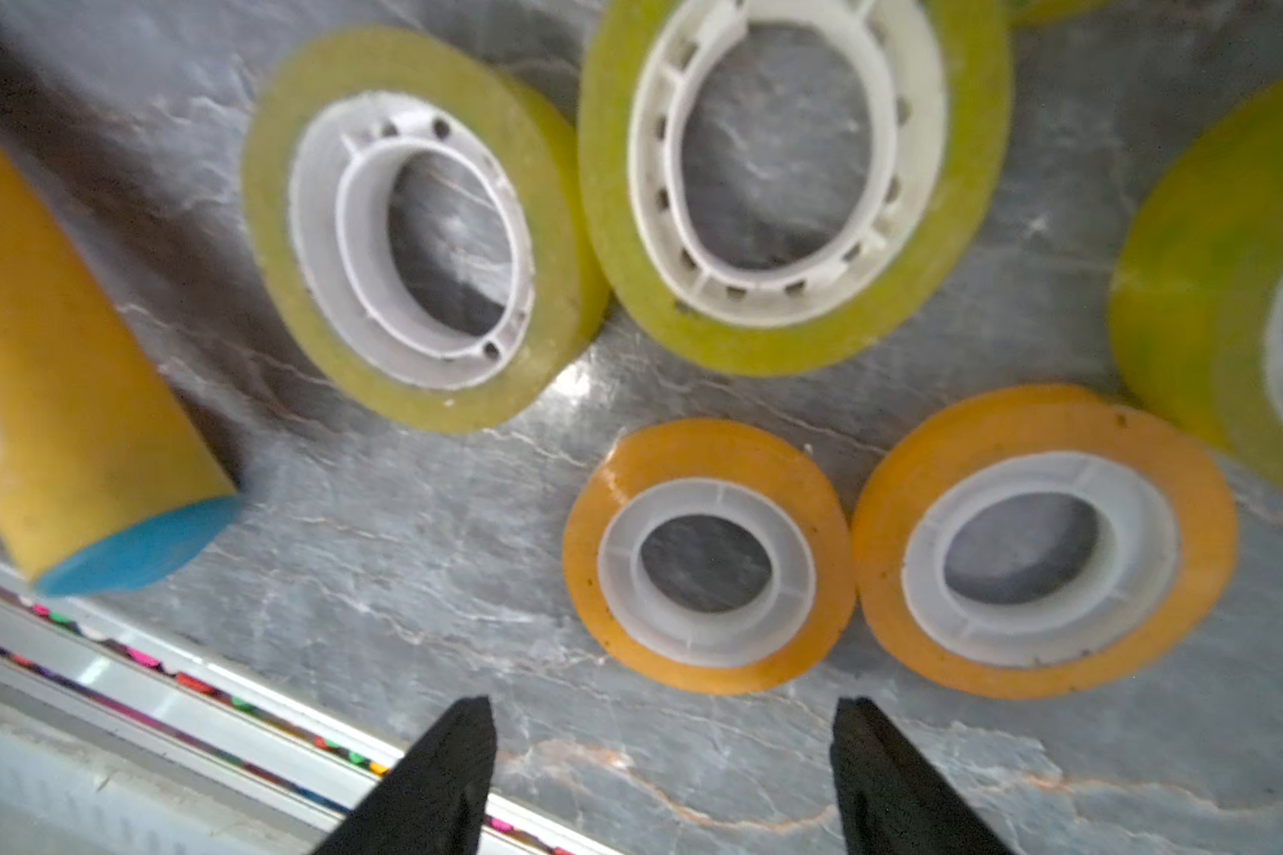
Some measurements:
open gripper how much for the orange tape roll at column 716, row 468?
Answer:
Roughly 5.4 centimetres
